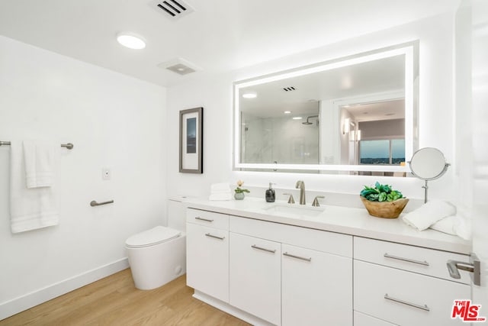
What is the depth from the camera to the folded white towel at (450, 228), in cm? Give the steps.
Opposite edges: (431, 226), (470, 238)
Physical span parallel to the image plane ≈ 20.9 cm
Span in the image = √((470 - 431)² + (238 - 226)²) = 41 px
Focal length ≈ 230 px
Distance = focal length · physical span / span in the image = 230 · 20.9 / 41 = 117.2 cm
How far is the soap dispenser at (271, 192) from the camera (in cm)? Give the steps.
Opposite edges: (270, 182), (270, 202)
Physical span parallel to the image plane ≈ 18.7 cm
Span in the image = 202 - 182 = 20 px
Distance = focal length · physical span / span in the image = 230 · 18.7 / 20 = 215.1 cm
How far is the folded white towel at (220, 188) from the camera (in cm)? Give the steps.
Opposite edges: (210, 188), (230, 187)
Physical span parallel to the image plane ≈ 19.8 cm
Span in the image = √((230 - 210)² + (188 - 187)²) = 20 px
Distance = focal length · physical span / span in the image = 230 · 19.8 / 20 = 227.7 cm
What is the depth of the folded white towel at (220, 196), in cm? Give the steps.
Opposite edges: (208, 196), (232, 196)
Physical span parallel to the image plane ≈ 22.9 cm
Span in the image = 232 - 208 = 24 px
Distance = focal length · physical span / span in the image = 230 · 22.9 / 24 = 219.5 cm
